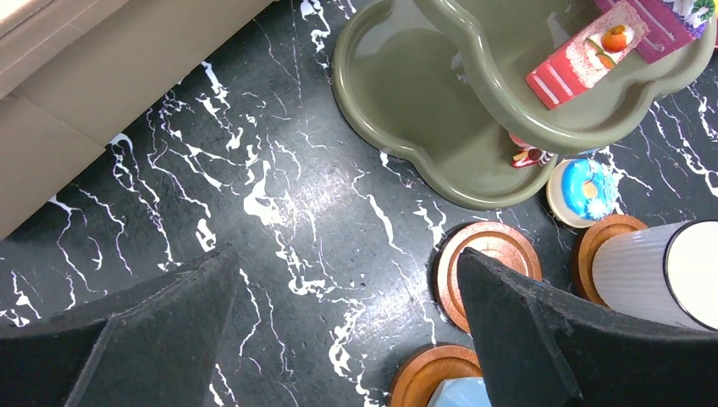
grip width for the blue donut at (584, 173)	0.06 meters
